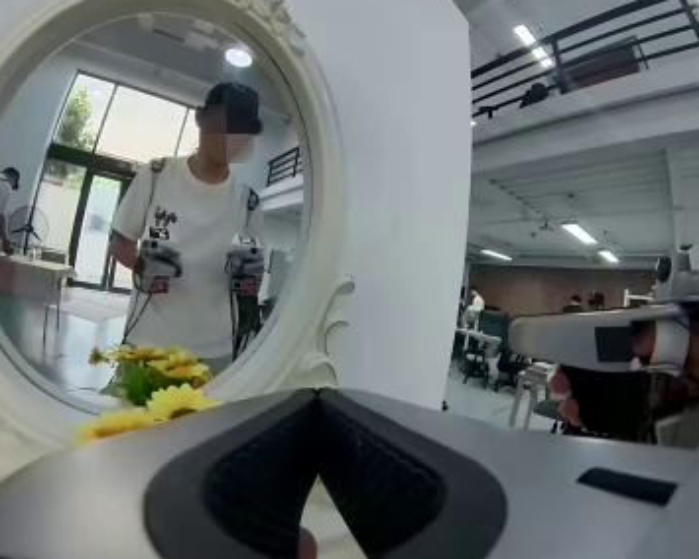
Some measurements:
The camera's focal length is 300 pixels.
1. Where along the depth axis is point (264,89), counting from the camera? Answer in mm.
approx. 368 millimetres
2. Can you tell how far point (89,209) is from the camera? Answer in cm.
approx. 26.5 centimetres
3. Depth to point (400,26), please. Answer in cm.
approx. 53.4 centimetres
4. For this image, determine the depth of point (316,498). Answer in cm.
approx. 38.3 centimetres
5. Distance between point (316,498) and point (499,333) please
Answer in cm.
approx. 526.6 centimetres
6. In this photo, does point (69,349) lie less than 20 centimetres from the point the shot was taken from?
no
